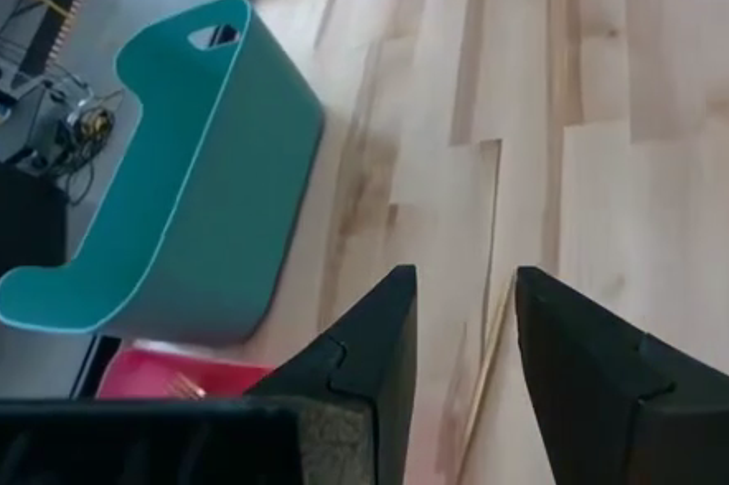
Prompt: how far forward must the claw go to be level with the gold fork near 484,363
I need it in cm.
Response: That'd be 16.5 cm.

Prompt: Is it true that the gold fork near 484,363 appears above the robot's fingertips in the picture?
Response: No.

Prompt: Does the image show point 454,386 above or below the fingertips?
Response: In the image, point 454,386 is below the fingertips.

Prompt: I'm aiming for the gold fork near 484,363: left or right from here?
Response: Confirmed: right.

